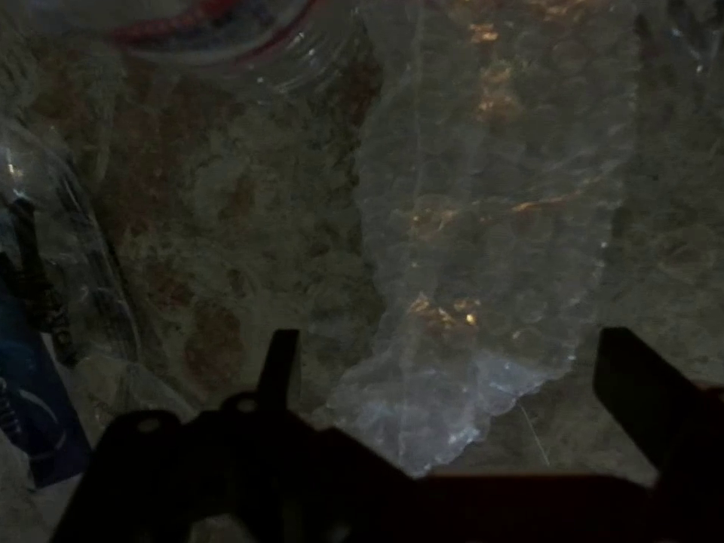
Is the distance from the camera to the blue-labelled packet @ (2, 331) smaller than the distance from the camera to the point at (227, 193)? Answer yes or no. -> Yes.
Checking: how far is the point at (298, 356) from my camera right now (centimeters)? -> 14.6 centimeters.
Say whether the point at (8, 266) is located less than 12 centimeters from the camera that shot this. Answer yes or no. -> No.
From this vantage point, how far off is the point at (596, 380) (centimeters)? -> 16.3 centimeters.
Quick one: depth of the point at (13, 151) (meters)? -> 0.198 meters.
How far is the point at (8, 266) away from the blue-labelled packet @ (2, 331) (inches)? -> 0.9 inches.
